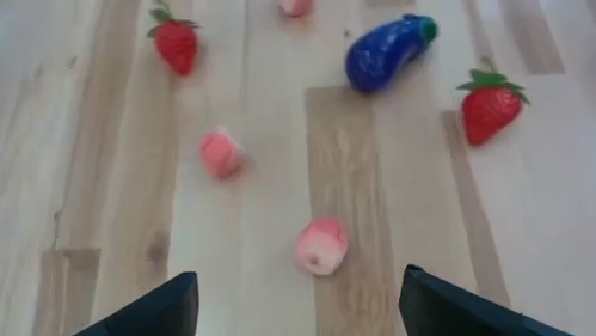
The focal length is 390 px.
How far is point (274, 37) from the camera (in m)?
0.30
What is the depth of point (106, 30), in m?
0.32
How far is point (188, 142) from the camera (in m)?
0.27
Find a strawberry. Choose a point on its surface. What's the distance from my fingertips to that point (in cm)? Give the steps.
Where the fingertips would meet: at (296, 286), depth: about 11.0 cm
Strawberry: at (491, 107), depth: about 22.9 cm
Ahead = object depth - fingertip depth = 22.9 - 11.0 = 11.9 cm
Right of the fingertips: about 12.8 cm
Down from the fingertips: about -8.6 cm
Total distance = sqrt(ahead^2 + right^2 + down^2) = sqrt(11.9^2 + 12.8^2 + (-8.6)^2) = 19.5 cm
